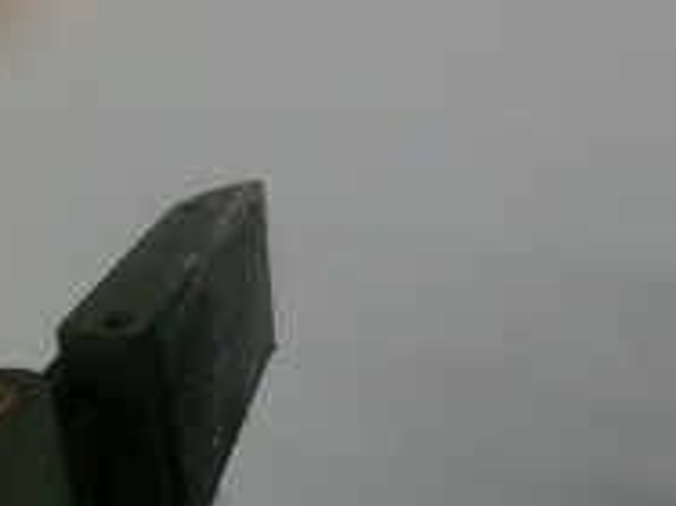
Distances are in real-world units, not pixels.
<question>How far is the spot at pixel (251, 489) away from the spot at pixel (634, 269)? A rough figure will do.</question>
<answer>0.08 metres</answer>
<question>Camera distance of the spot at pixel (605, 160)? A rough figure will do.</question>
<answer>0.17 metres</answer>
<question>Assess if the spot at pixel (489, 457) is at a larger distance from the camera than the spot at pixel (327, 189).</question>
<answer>no</answer>
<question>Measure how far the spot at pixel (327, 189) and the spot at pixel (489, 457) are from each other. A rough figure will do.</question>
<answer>0.08 metres</answer>
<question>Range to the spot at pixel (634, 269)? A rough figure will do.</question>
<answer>0.15 metres</answer>
